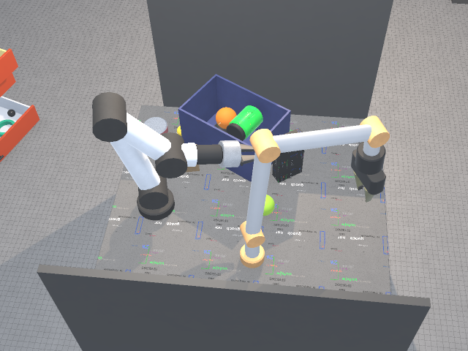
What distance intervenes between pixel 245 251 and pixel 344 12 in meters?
0.962

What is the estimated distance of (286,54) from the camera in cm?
227.7

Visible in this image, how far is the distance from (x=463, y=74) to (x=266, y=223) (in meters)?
1.936

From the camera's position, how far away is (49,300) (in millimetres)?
2430

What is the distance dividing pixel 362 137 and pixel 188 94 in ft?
3.991

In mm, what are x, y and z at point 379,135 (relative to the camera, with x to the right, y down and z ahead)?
(350, -96, 1426)

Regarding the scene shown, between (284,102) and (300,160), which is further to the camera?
(284,102)

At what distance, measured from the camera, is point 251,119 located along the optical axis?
1.889 metres

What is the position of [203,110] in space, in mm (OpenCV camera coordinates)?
(-104, -222, 2024)

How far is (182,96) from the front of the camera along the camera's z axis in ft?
8.264

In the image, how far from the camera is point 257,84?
241.6 cm

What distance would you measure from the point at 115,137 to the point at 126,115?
0.212 feet

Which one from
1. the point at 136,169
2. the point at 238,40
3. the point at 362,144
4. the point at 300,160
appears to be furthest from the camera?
the point at 238,40

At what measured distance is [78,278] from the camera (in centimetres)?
134.5

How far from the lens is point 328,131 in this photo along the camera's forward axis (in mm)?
1399

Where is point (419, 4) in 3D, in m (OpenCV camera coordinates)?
(1.131, -1.042, 3.603)

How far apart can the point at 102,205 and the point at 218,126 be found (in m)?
0.974

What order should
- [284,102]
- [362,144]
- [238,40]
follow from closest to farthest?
1. [362,144]
2. [238,40]
3. [284,102]

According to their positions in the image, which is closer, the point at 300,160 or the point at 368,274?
the point at 368,274

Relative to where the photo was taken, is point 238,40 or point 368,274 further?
point 238,40

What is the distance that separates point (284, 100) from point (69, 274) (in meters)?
1.386

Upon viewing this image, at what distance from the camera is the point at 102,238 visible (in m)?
2.611

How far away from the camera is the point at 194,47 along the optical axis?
90.47 inches
